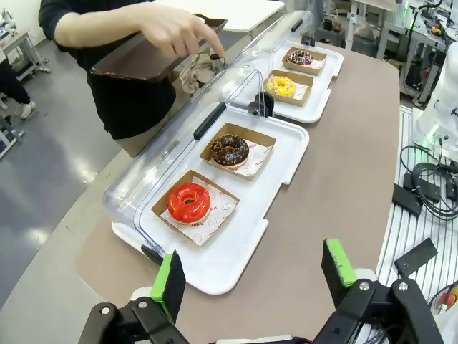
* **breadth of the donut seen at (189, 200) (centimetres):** 9
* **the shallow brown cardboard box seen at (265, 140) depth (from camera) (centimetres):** 64
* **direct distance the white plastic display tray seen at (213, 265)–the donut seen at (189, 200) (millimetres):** 154
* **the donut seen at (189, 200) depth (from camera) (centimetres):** 56
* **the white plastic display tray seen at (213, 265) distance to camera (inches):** 19
